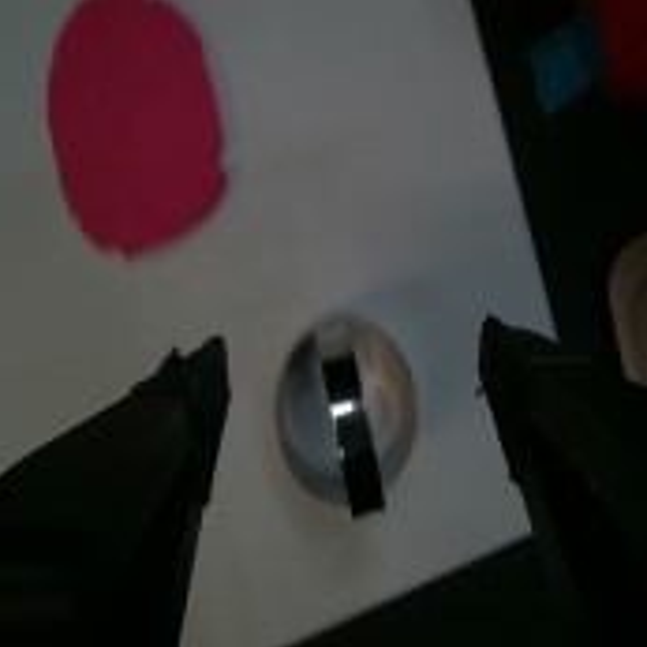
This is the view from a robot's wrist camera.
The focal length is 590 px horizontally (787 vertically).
Operator: What's the distance to the point at x=20, y=476 from the camera position?
[A] 40 millimetres [B] 87 millimetres
Robot: [B]
Operator: Is the point at x=87, y=80 in excess of 200 millimetres from the lens?
[A] Yes [B] No
Robot: [A]
Operator: Between the point at x=256, y=641 and the point at x=499, y=57, how far is it?
[A] 404 millimetres [B] 251 millimetres [C] 651 millimetres
Robot: [B]
Operator: Need depth of the point at x=267, y=319 from the camera.
[A] 174 millimetres [B] 295 millimetres
Robot: [B]
Operator: Estimate the camera's range to the point at x=338, y=35.
[A] 474 millimetres [B] 294 millimetres [C] 764 millimetres [D] 1230 millimetres
Robot: [B]
Operator: What's the straight distance from the point at x=338, y=35 over to the point at x=87, y=80?
[A] 510 millimetres [B] 258 millimetres [C] 1010 millimetres [D] 130 millimetres
Robot: [D]
